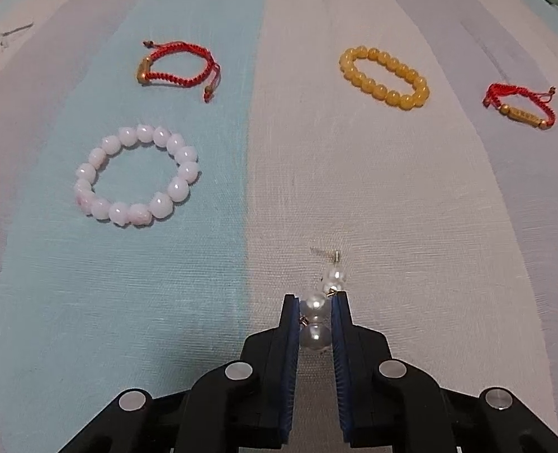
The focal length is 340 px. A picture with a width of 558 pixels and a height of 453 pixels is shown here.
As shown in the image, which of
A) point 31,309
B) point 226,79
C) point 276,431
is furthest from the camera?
point 226,79

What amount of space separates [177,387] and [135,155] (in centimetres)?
13.2

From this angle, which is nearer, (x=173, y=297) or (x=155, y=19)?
(x=173, y=297)

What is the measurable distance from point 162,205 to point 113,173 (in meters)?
0.046

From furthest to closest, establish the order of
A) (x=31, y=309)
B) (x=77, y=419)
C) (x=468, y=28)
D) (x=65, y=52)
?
(x=468, y=28), (x=65, y=52), (x=31, y=309), (x=77, y=419)

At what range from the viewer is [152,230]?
0.168 m

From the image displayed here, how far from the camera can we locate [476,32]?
28.9 cm

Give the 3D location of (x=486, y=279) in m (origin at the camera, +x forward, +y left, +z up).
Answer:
(0.157, -0.108, -0.028)

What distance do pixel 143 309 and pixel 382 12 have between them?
0.337 meters

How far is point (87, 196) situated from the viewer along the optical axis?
0.173 m

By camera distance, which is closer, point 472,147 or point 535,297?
point 535,297

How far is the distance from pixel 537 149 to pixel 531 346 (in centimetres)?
15.1

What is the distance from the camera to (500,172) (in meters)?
0.189

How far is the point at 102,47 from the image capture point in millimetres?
261

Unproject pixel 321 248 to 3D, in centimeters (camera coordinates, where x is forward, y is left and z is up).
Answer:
(16.5, -2.0, -1.0)

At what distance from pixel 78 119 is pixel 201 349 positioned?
18.5 centimetres

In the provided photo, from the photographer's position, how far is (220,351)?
0.142m

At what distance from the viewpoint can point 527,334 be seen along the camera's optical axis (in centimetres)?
14.2

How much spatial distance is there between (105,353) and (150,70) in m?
0.204

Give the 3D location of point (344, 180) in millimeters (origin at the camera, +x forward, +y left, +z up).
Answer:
(184, -35, 25)

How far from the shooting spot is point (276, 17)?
277mm

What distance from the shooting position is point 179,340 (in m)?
0.144

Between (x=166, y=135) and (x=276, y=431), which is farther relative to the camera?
(x=166, y=135)
